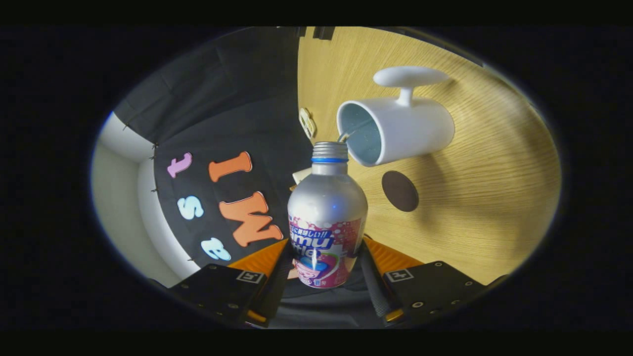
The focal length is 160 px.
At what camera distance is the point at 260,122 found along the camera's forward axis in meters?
0.73

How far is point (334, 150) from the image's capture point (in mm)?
110

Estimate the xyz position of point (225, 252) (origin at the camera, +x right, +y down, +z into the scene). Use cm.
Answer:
(-54.8, 45.3, 75.0)

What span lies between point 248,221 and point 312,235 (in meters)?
0.78

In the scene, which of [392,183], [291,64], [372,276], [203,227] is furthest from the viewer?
[203,227]

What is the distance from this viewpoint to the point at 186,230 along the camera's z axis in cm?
69.4

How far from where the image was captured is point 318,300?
75.9cm

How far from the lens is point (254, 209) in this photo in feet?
2.51

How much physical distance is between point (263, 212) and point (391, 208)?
65.5 cm

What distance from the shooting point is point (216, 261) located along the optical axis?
74.1 centimetres

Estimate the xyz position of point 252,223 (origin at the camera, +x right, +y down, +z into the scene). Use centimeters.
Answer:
(-35.0, 23.0, 77.0)

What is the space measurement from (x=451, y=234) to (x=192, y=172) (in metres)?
1.04

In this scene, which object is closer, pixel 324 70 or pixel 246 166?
pixel 324 70

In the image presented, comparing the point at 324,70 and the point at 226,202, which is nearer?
the point at 324,70

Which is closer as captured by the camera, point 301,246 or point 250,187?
point 301,246

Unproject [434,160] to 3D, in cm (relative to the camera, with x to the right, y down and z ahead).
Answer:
(12.5, -3.0, 14.3)

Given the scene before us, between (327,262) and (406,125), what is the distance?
0.13 metres

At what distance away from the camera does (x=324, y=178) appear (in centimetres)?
11.1

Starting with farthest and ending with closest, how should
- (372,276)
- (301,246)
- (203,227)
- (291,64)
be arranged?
1. (203,227)
2. (291,64)
3. (301,246)
4. (372,276)

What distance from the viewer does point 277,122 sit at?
0.74m

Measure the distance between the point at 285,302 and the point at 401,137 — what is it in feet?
3.69

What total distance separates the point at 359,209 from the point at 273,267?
0.240 ft

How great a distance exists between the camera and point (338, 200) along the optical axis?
10.2 cm
